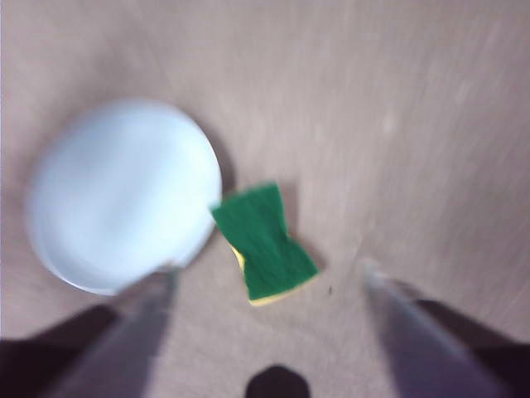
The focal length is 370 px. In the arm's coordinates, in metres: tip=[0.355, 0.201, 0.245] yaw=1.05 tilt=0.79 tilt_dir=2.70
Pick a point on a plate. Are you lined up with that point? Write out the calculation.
Plate: pixel (122, 194)
Going straight down, the gripper lands at: (288, 326)
Offset right in the picture ≈ -0.175 m
Offset up in the picture ≈ 0.132 m
Picture right, in the arm's axes = (cos(yaw), sin(yaw)) = (cos(1.05), sin(1.05)) = (0.498, 0.867)
Picture up, in the arm's axes = (-sin(yaw), cos(yaw)) = (-0.867, 0.498)
Move = offset right × picture right + offset up × picture up = -0.175 × (0.498, 0.867) + 0.132 × (-0.867, 0.498) = (-0.202, -0.086) m
Goal = tip + move = (0.355, 0.201) + (-0.202, -0.086) = (0.153, 0.115) m
Length of the move = √((-0.202)² + (-0.086)²) = 0.220 m
Lined up (within 0.02 m)? 0.220 ≥ 0.02, so no
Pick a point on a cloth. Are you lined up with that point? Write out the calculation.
Cloth: pixel (266, 242)
Going straight down, the gripper lands at: (288, 326)
Offset right in the picture ≈ -0.018 m
Offset up in the picture ≈ 0.067 m
Picture right, in the arm's axes = (cos(yaw), sin(yaw)) = (cos(1.05), sin(1.05)) = (0.498, 0.867)
Picture up, in the arm's axes = (-sin(yaw), cos(yaw)) = (-0.867, 0.498)
Move = offset right × picture right + offset up × picture up = -0.018 × (0.498, 0.867) + 0.067 × (-0.867, 0.498) = (-0.067, 0.018) m
Goal = tip + move = (0.355, 0.201) + (-0.067, 0.018) = (0.288, 0.219) m
Length of the move = √((-0.067)² + 0.018²) = 0.069 m
Lined up (within 0.02 m)? 0.069 ≥ 0.02, so no
